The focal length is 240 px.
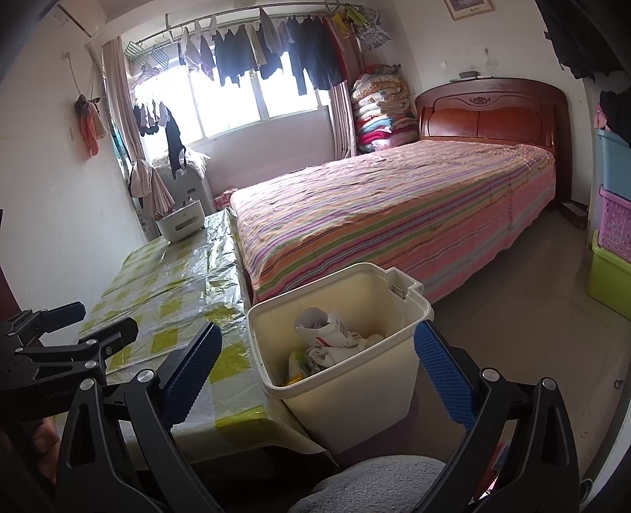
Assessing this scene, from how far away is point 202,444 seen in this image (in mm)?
174

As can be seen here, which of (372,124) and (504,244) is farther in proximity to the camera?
(372,124)

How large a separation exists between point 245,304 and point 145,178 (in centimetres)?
179.9

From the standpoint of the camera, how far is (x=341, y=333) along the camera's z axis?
0.317m

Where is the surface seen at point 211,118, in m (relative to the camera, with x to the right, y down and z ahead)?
(-1.252, -1.660, 2.327)

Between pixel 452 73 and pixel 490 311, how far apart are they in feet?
7.244

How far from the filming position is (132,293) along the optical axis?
54.2 cm

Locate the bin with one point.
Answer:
(355, 390)

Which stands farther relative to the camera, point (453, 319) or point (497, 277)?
point (497, 277)

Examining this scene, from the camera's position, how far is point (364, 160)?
1.540m

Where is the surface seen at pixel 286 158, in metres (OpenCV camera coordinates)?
(-0.389, -1.254, 2.839)

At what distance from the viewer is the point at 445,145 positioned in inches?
63.78

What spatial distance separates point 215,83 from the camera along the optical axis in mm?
2016

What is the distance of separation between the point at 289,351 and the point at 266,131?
114.06 inches

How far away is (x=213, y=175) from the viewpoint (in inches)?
101.13

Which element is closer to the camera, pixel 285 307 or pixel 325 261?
pixel 285 307

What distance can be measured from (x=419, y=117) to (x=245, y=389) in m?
2.837

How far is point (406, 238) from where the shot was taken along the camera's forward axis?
618 mm
